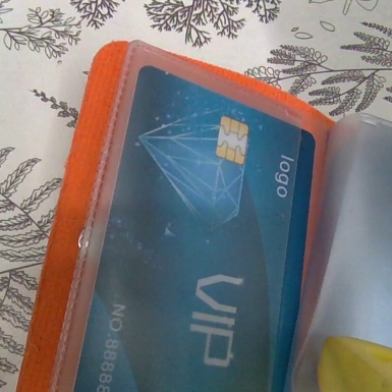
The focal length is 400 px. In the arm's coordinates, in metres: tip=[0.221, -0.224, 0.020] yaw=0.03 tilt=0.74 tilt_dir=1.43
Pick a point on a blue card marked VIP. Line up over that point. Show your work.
Blue card marked VIP: pixel (209, 277)
Where the gripper would land: (148, 360)
Gap right in the image ≈ 0.013 m
Gap up in the image ≈ 0.018 m
Image right, in the arm's axes = (cos(yaw), sin(yaw)) = (cos(0.03), sin(0.03)) = (1.000, 0.030)
Image up, in the arm's axes = (-sin(yaw), cos(yaw)) = (-0.030, 1.000)
Move = gap right × image right + gap up × image up = 0.013 × (1.000, 0.030) + 0.018 × (-0.030, 1.000) = (0.012, 0.018) m
New position = tip + move = (0.221, -0.224) + (0.012, 0.018) = (0.233, -0.206) m
Distance to move = √(0.012² + 0.018²) = 0.022 m
Lined up already (within 0.02 m)? 0.022 ≥ 0.02, so no
